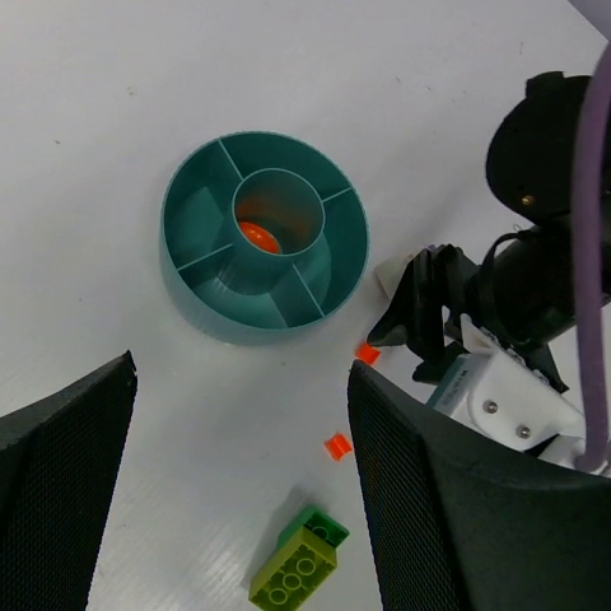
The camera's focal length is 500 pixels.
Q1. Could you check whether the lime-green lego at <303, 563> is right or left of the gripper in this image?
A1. right

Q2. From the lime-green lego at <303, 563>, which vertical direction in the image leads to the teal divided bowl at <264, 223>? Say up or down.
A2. up

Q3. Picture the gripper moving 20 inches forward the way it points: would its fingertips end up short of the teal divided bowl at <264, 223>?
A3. no

